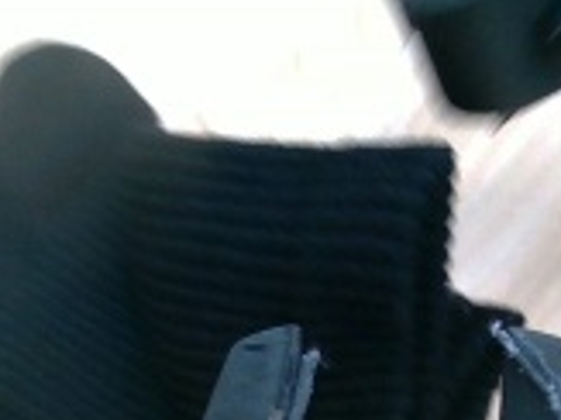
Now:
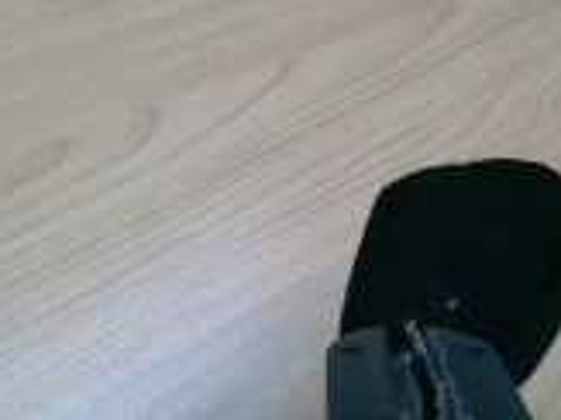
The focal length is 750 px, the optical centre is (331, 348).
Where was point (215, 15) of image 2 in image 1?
out of view
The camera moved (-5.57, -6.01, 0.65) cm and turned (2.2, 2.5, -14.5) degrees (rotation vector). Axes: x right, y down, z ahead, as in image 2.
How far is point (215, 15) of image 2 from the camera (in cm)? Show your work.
In image 1: out of view, so can't triangulate
Depth by eye ≈ 27.6 cm
